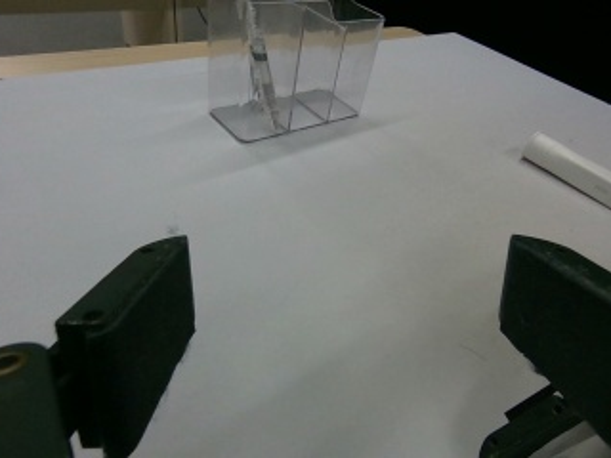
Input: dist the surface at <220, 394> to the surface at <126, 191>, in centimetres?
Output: 14.7
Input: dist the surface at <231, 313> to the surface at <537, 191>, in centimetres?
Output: 26.8
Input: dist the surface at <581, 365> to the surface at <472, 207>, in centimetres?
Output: 24.3
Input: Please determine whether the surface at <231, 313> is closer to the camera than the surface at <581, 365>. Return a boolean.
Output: false
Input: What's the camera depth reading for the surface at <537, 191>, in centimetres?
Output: 33.1
